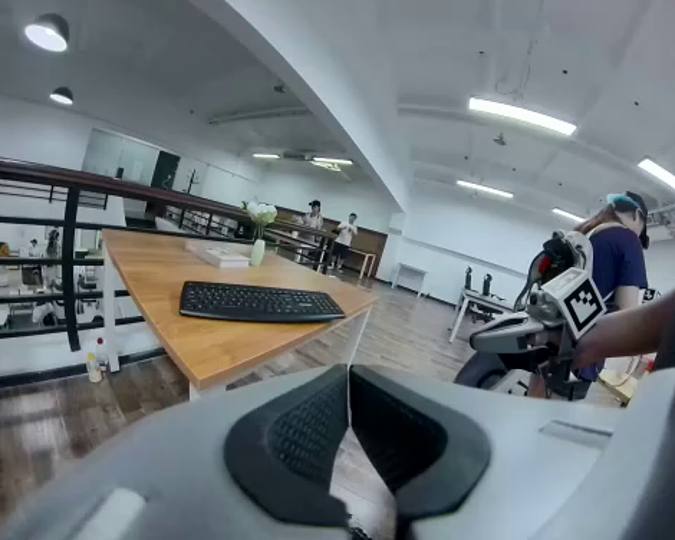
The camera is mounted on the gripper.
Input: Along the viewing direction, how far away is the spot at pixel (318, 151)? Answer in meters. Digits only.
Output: 5.42
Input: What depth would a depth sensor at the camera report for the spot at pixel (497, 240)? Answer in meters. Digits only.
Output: 4.58
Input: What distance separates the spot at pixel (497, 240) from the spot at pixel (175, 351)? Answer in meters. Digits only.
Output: 6.08
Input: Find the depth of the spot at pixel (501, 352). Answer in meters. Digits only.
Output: 0.25
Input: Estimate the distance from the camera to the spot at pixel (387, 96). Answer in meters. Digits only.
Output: 2.64
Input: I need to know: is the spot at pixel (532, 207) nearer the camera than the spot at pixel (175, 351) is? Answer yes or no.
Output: no
